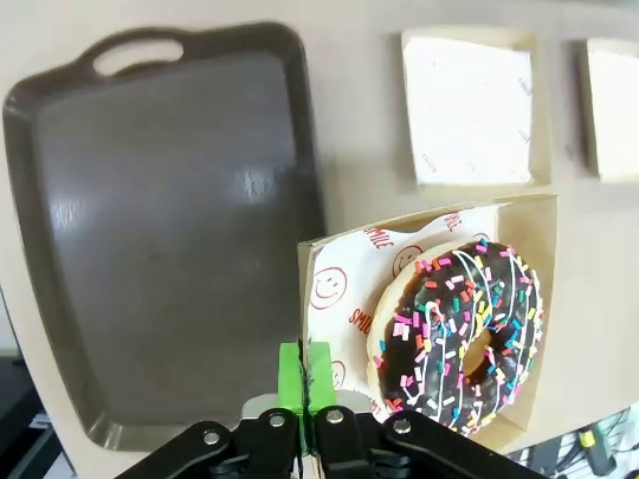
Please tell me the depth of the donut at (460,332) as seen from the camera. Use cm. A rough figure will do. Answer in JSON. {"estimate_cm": 16}
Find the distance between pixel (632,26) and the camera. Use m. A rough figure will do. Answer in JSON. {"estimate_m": 0.35}
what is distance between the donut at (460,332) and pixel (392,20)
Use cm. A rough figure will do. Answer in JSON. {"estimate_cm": 29}
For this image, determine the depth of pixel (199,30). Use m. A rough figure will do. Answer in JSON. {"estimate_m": 0.34}
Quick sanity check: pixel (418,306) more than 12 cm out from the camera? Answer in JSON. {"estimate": true}
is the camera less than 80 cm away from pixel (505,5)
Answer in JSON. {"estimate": true}
